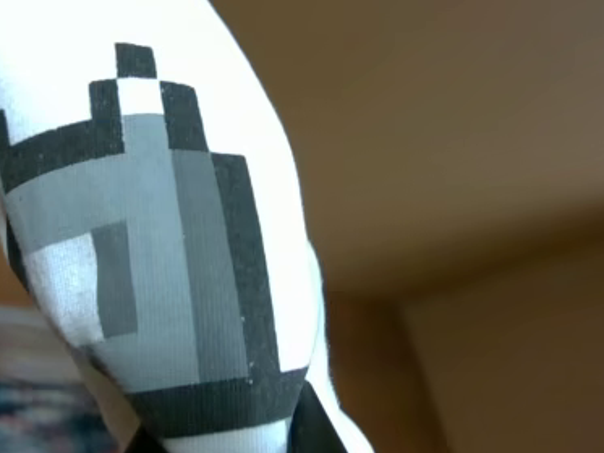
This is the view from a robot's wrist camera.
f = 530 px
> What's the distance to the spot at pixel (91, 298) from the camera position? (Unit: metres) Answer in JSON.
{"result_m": 0.065}
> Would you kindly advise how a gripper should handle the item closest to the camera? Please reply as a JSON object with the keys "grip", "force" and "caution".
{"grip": "pinch a fold of the material", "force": "gentle but firm enough not to slip", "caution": "it is soft and may sag or swing, so move slowly and avoid snagging it"}
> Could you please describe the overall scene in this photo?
A piece of white fabric with a blocky, pixel-style pattern in black and grey fills much of the left side, close to the camera. Behind it are plain, blurry brownish surfaces in dim, warm light. Something out of focus with darker, bluish patches shows at the lower left.
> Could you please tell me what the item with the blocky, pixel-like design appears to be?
A piece of printed white fabric
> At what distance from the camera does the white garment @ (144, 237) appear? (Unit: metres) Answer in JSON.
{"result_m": 0.066}
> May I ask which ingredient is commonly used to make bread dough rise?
Yeast
